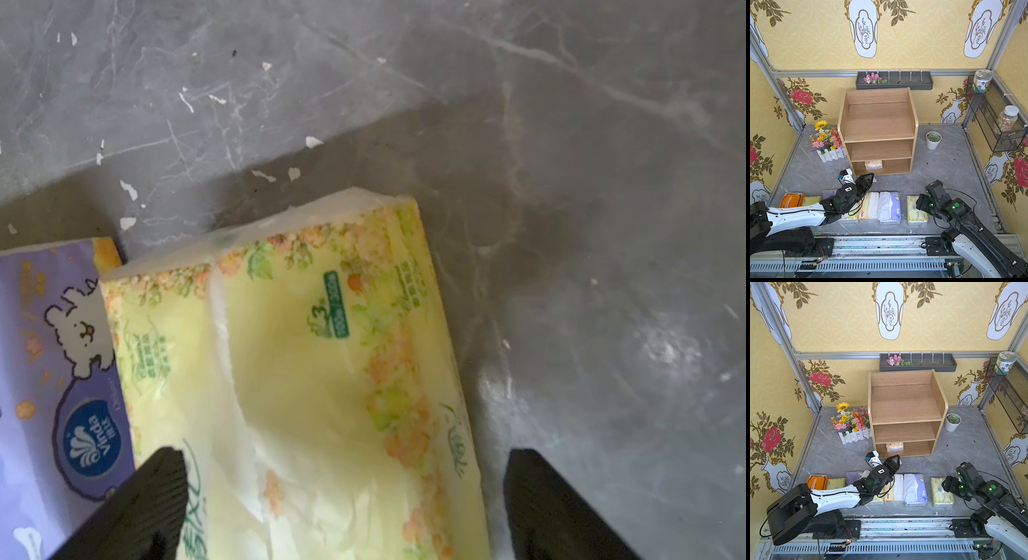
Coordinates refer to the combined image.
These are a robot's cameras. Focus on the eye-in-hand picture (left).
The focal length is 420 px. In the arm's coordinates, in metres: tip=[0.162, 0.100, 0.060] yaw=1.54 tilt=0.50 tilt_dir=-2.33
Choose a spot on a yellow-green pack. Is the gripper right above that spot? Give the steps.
Yellow-green pack: pixel (310, 373)
Going straight down, the gripper lands at: (341, 471)
Gap right in the picture: about -0.009 m
Gap up in the picture: about 0.020 m
Picture right, in the arm's axes = (cos(yaw), sin(yaw)) = (cos(1.54), sin(1.54)) = (0.031, 1.000)
Picture up, in the arm's axes = (-sin(yaw), cos(yaw)) = (-1.000, 0.031)
Move = gap right * picture right + gap up * picture up = -0.009 * (0.031, 1.000) + 0.020 * (-1.000, 0.031) = (-0.020, -0.008) m
New position = tip + move = (0.162, 0.100) + (-0.020, -0.008) = (0.142, 0.092) m
Distance to move = sqrt((-0.020)^2 + (-0.008)^2) = 0.022 m
Lined up (within 0.02 m)? 0.022 >= 0.02, so no
